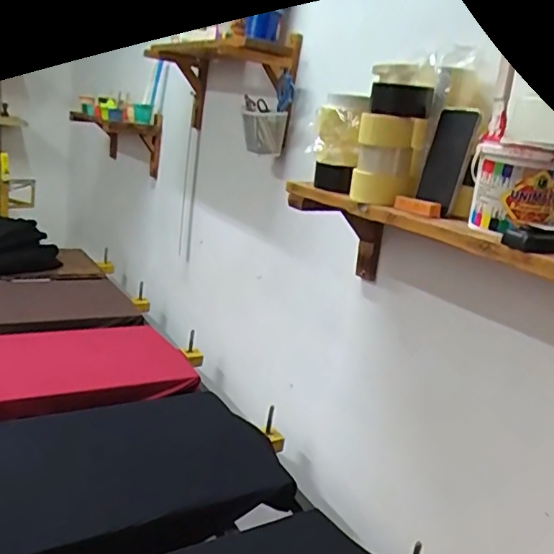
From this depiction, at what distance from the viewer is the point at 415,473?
124.0 cm

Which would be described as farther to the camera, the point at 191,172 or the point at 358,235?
the point at 191,172

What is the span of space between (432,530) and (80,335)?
3.743 ft

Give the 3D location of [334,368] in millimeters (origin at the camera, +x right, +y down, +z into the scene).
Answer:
(155, 243, 1468)

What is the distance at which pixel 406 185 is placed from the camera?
951 millimetres

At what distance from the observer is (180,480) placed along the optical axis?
4.658 ft

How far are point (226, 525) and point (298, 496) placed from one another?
0.657 ft

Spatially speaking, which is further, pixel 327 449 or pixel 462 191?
pixel 327 449

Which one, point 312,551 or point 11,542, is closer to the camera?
point 312,551

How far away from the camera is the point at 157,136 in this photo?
2641mm

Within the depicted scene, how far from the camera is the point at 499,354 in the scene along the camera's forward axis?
110.2 centimetres

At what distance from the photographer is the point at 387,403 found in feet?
4.397

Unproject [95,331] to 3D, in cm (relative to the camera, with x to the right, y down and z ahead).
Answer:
(-58.0, 17.3, 175.3)

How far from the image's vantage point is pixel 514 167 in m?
0.717

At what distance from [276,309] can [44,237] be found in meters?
1.389

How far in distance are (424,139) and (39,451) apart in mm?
1085

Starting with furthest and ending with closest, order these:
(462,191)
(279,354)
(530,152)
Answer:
1. (279,354)
2. (462,191)
3. (530,152)

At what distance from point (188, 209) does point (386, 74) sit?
1.261m

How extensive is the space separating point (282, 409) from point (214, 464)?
0.810 feet

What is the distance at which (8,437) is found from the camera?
1232 mm

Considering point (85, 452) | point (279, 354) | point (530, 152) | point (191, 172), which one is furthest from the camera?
point (191, 172)

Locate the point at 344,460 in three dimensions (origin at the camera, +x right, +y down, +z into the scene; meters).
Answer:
(0.170, 0.461, 1.384)

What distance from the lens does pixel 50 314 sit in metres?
2.308
